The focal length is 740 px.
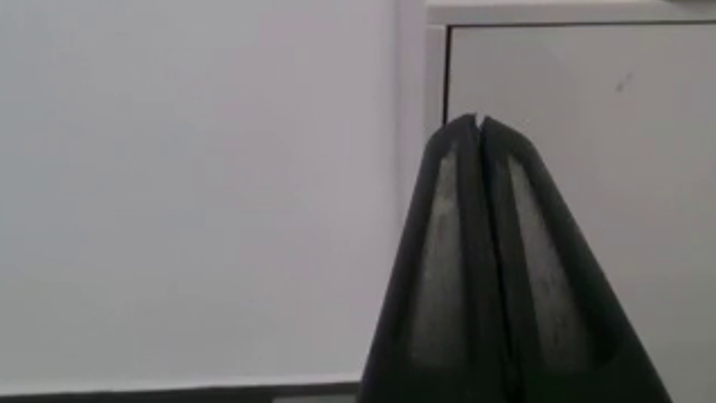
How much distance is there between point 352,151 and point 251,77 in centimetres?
11.0

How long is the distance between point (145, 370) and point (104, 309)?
0.342 ft

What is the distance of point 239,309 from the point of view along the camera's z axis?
779mm

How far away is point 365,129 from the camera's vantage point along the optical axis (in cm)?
62.8

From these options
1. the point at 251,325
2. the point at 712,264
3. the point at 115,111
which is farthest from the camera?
the point at 251,325

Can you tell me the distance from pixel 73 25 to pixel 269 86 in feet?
0.499

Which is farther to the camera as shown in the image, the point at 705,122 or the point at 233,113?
the point at 233,113

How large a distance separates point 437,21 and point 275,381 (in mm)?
655

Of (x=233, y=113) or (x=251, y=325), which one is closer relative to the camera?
(x=233, y=113)

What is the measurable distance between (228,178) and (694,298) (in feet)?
1.332

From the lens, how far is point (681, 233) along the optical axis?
1.218 feet

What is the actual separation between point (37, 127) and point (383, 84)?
0.948 ft

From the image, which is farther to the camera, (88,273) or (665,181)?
(88,273)

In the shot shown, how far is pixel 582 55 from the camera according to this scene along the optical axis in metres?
0.296

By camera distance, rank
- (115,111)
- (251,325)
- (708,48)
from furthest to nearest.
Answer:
(251,325)
(115,111)
(708,48)

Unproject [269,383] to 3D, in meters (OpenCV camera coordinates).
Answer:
(-0.103, 0.210, 0.861)

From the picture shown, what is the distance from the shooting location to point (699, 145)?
332 millimetres

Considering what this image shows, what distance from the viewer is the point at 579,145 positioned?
328 millimetres

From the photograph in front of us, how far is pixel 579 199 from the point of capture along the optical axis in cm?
35.2

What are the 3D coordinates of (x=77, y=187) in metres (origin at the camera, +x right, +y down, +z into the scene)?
(-0.248, -0.012, 0.664)

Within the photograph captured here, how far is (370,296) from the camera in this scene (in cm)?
75.6

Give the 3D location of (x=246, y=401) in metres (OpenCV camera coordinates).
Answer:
(-0.130, 0.234, 0.872)

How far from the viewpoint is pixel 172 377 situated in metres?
0.848
